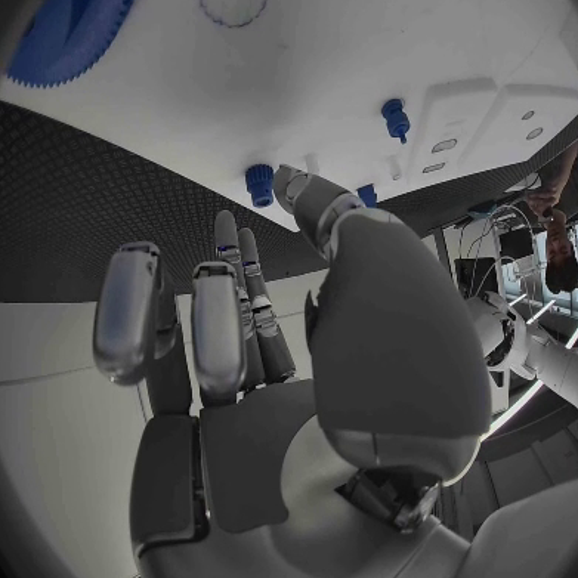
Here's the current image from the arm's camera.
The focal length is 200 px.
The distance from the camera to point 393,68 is 69 millimeters.
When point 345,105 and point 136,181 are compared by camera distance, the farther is point 136,181.
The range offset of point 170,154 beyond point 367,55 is 41 millimeters.
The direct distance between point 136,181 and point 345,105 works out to 153 millimeters.
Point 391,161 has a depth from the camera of 160 millimeters.
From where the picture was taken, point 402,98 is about 88 millimeters away.
